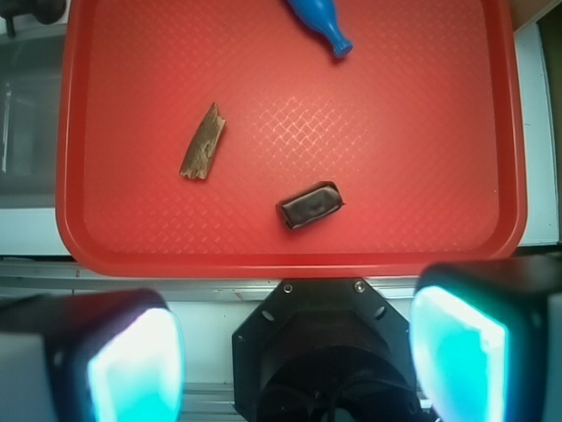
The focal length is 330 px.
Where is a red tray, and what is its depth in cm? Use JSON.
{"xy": [294, 261], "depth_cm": 26.9}
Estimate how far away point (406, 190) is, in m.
0.281
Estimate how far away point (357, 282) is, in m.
0.257
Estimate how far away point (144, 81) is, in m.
0.281
